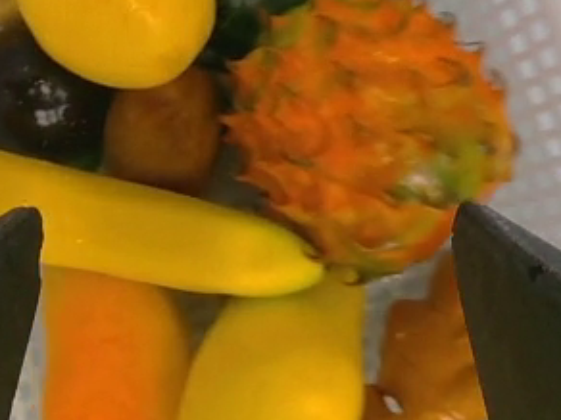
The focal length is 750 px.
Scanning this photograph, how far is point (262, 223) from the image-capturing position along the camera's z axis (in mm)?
279

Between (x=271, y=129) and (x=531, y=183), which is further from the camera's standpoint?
(x=531, y=183)

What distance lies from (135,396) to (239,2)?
152 mm

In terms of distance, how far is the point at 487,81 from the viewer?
261 millimetres

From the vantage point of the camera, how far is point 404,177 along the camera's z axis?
0.245 m

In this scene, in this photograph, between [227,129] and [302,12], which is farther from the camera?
[227,129]

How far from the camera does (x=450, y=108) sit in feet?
0.813

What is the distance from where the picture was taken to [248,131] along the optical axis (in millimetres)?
273

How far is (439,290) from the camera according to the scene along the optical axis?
0.317m

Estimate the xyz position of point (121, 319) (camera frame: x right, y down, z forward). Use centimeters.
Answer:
(-5.9, 4.0, 28.4)

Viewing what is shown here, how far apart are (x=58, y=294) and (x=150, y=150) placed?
6.7cm

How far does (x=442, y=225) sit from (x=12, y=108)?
6.46 inches

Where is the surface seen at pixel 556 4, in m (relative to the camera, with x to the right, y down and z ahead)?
(0.096, -0.072, 0.258)

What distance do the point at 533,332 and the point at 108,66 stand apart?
0.568ft

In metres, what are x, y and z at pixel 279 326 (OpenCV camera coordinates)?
(-0.001, 0.040, 0.268)

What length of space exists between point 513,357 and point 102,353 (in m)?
0.193

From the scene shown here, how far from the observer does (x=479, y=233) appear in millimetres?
137

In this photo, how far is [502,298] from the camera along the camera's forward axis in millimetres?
125

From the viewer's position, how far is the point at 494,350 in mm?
130

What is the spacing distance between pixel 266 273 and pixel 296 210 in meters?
0.026

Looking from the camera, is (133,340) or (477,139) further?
(133,340)
